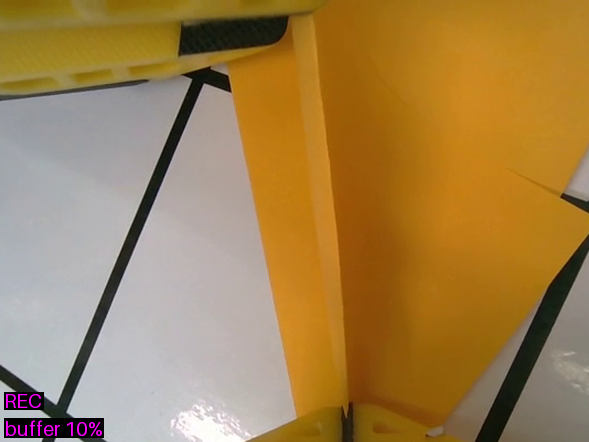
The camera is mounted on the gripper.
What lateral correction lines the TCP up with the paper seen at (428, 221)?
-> right: 0.6 inches
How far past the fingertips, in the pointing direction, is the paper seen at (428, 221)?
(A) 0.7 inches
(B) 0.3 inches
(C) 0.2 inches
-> A
